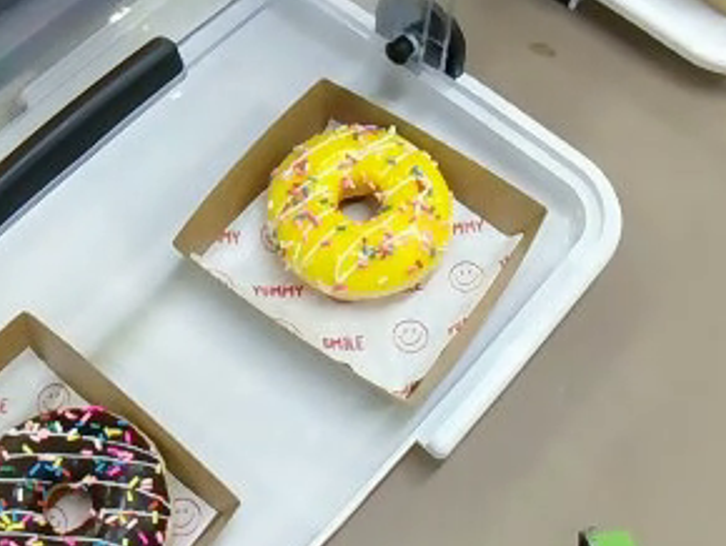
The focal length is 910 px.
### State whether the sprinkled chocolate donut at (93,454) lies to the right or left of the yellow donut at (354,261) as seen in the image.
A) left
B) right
A

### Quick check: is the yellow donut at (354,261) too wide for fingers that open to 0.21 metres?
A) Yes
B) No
B

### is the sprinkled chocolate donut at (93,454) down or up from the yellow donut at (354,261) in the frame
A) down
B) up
A

